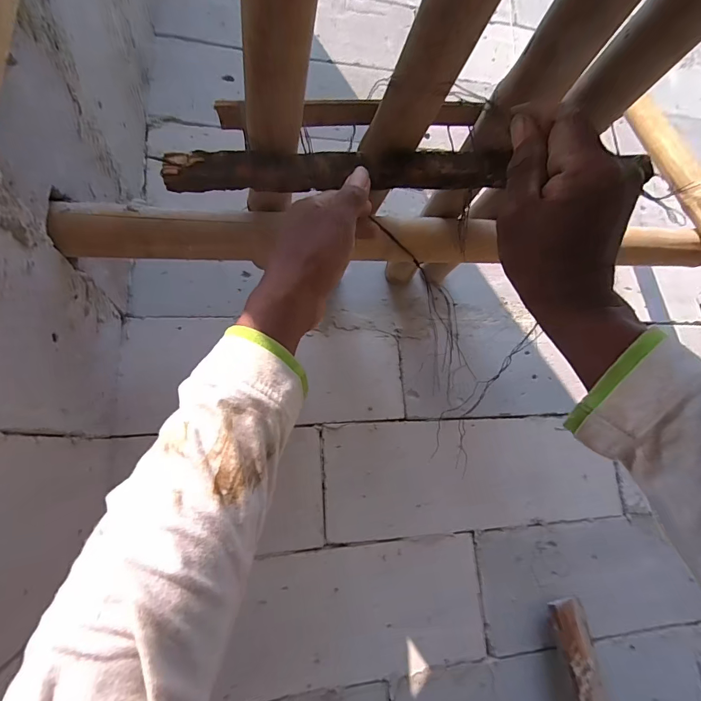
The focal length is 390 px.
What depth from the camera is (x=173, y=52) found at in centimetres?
87.1

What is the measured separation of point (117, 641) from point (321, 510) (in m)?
0.557

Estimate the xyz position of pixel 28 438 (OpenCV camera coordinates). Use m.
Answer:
(-0.315, 0.086, 0.387)

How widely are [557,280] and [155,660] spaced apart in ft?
0.871

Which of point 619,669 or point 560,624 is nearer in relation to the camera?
point 560,624

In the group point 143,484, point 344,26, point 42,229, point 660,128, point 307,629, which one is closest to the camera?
point 143,484

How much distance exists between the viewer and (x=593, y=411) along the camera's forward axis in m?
0.220

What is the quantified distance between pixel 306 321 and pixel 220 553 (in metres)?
0.146

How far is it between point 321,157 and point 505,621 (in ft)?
2.635

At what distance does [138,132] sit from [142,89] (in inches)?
3.80

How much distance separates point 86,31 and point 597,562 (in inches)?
45.93

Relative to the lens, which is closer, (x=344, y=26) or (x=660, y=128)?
(x=660, y=128)

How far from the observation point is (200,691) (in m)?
0.184

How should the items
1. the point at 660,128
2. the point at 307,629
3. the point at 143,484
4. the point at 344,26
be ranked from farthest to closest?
the point at 344,26
the point at 660,128
the point at 307,629
the point at 143,484

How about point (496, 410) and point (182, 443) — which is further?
point (496, 410)

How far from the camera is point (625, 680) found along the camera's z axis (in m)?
0.749

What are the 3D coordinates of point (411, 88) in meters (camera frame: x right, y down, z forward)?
(0.054, -0.233, 0.350)

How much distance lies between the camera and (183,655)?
0.169m

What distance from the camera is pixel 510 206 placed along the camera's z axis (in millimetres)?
235

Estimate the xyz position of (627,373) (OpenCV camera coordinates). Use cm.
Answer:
(14.6, 1.2, 20.8)

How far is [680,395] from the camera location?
19.4cm

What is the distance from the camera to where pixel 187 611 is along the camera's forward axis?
17.0cm

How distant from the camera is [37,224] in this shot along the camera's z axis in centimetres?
39.1
